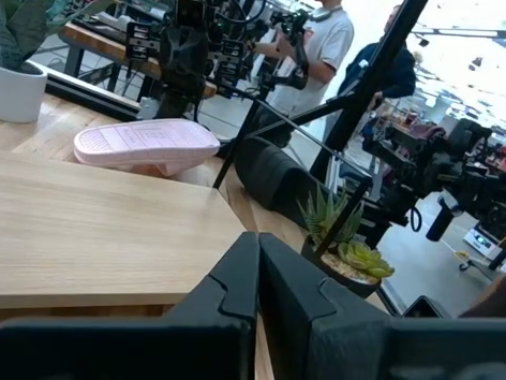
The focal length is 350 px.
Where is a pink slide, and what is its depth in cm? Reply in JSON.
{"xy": [170, 144], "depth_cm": 53.7}
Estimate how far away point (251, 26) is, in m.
0.566
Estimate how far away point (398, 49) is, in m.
0.689
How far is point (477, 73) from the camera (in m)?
3.993
